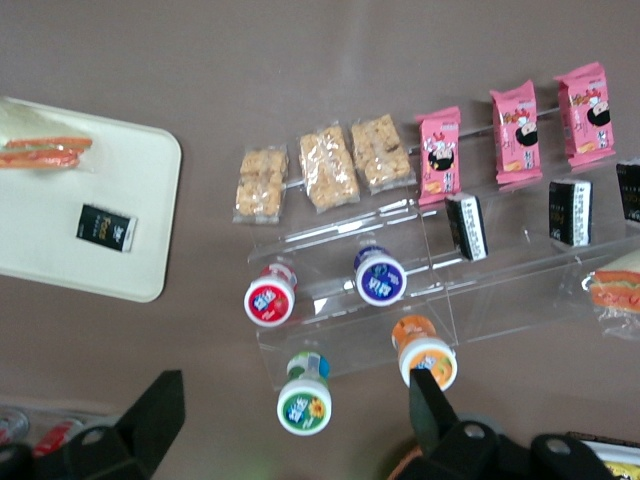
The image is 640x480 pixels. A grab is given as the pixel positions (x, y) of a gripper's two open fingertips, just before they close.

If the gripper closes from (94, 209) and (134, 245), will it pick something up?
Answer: No

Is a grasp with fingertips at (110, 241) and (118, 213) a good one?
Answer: No

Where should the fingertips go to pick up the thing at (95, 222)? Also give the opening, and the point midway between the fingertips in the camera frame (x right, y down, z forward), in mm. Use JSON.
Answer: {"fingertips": [[106, 251], [122, 203]], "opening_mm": 81, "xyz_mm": [-320, -20, 584]}

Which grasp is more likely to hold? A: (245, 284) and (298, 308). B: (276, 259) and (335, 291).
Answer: A

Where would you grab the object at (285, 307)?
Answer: [[243, 281], [301, 308]]

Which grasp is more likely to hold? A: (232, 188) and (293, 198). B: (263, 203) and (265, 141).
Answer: A

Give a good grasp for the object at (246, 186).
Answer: [[234, 180], [292, 188]]

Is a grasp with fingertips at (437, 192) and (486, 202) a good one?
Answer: Yes

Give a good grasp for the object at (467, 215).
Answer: [[442, 226], [485, 223]]

